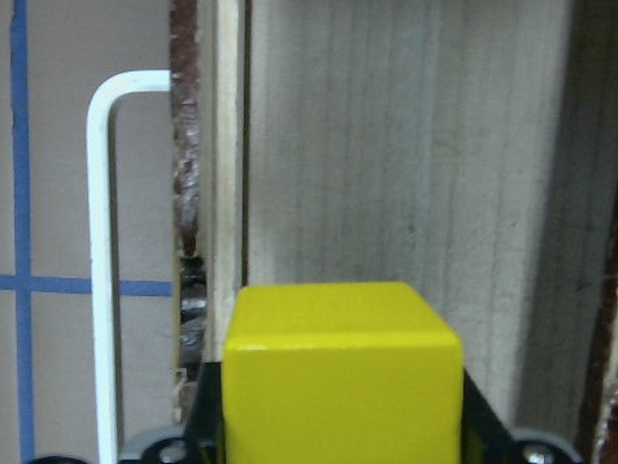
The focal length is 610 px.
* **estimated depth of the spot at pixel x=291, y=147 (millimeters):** 252
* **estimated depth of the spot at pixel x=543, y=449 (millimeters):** 110
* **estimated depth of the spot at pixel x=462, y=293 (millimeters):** 271
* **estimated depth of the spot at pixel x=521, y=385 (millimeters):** 283
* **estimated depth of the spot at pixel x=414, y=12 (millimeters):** 242
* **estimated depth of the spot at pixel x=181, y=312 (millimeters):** 205
